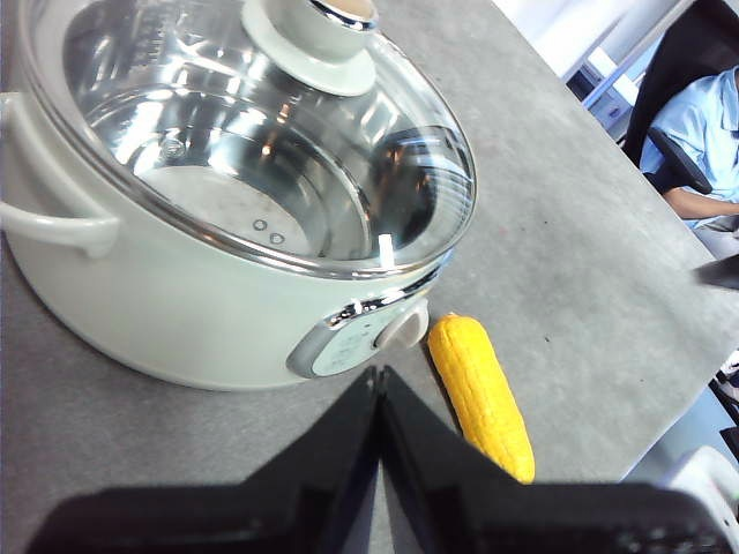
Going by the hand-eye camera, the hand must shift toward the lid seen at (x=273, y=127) up.
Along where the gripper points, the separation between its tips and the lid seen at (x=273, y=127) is twenty-nine centimetres.
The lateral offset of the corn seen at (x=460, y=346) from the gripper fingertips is six centimetres right.
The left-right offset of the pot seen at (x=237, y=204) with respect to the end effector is ten centimetres left.
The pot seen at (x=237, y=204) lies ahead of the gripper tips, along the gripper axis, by twenty-seven centimetres.
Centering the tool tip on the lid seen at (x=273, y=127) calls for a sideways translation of eight centimetres left.
